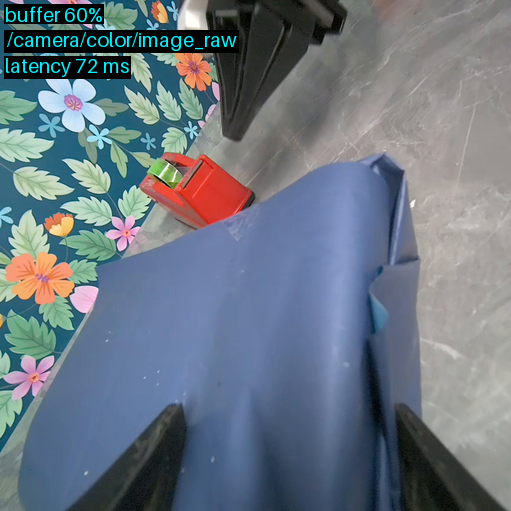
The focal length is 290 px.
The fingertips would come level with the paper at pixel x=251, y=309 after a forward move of 2.4cm.
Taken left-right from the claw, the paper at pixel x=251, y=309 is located 1.3cm left.
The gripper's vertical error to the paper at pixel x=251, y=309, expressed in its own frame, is 2.5cm up.
